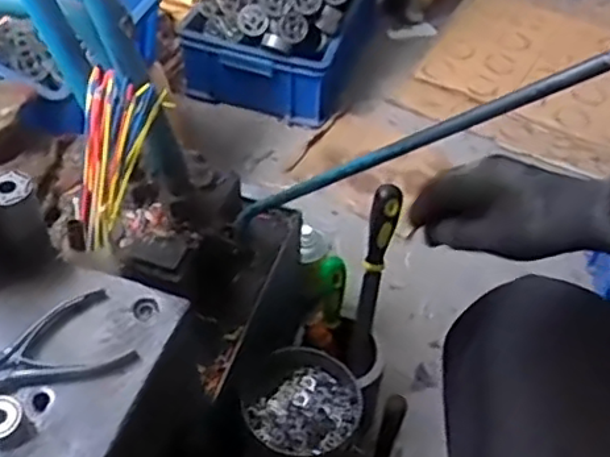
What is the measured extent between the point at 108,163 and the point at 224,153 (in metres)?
0.69

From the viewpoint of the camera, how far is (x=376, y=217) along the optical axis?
0.85m

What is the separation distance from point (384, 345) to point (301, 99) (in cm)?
51.1

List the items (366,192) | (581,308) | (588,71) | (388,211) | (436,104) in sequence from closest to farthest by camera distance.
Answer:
(588,71)
(581,308)
(388,211)
(366,192)
(436,104)

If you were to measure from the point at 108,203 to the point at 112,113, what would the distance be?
3.17 inches

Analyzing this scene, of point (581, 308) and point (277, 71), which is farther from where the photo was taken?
point (277, 71)

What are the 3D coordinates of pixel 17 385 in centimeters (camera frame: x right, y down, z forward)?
(-20.4, 11.2, 53.2)

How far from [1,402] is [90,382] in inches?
2.45

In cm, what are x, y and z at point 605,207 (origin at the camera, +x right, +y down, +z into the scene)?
(21.8, -1.5, 55.7)

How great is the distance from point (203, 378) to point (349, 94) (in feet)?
2.60

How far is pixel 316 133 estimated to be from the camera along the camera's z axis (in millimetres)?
1427

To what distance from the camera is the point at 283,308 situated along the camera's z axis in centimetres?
97.4

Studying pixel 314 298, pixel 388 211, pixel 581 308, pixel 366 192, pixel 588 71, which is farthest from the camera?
pixel 366 192

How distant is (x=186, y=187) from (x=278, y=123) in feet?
2.35

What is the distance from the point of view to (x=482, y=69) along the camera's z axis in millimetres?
1554

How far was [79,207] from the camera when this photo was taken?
0.69 metres

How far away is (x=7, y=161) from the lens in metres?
0.82

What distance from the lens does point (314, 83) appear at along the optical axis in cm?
134.2

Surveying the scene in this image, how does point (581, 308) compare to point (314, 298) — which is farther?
point (314, 298)

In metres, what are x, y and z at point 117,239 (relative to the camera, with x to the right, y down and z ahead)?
(-0.185, 0.010, 0.739)

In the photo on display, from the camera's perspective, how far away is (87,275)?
61.1 cm

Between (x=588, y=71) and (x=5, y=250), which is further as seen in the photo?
(x=5, y=250)

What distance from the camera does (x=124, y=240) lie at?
0.74m
